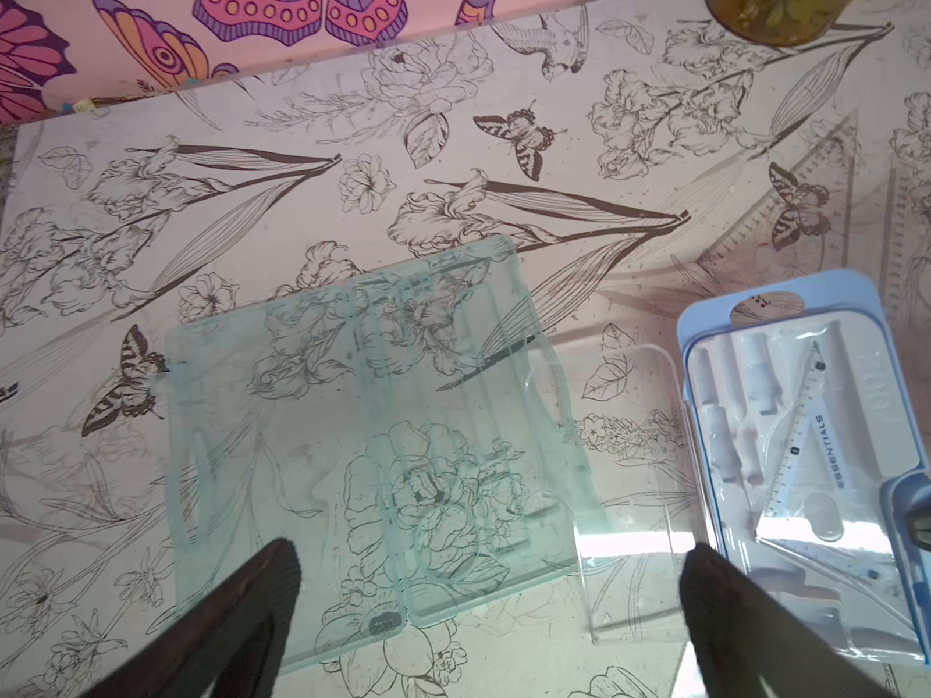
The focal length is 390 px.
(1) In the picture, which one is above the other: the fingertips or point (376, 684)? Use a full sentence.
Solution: The fingertips appear above point (376, 684) in the picture.
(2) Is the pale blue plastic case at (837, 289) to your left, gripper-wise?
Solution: No
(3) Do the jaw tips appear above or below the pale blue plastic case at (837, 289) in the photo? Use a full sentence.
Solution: In the photo, the jaw tips are below the pale blue plastic case at (837, 289).
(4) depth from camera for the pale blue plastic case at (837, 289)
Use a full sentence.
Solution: The image puts the pale blue plastic case at (837, 289) at a depth of 23.5 cm.
